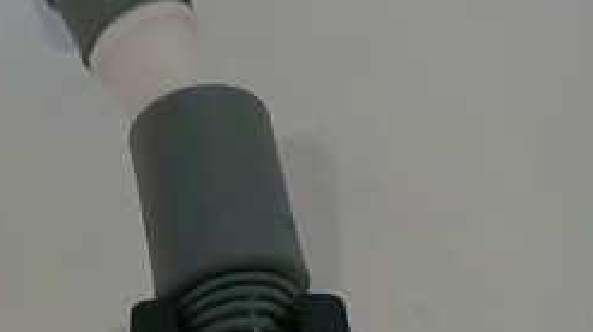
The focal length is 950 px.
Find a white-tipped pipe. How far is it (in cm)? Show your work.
Pixel: (145, 61)
Opposite edges: (99, 78), (195, 34)
Size in pixels = sqrt((195 - 99)**2 + (78 - 34)**2) = 106 px
True size ~ 2.0 cm
Distance = focal length * true size / size in pixels = 950 * 2.0 / 106 = 17.9 cm
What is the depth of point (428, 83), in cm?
28.6
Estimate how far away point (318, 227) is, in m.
0.26
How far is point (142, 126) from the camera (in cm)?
18.1
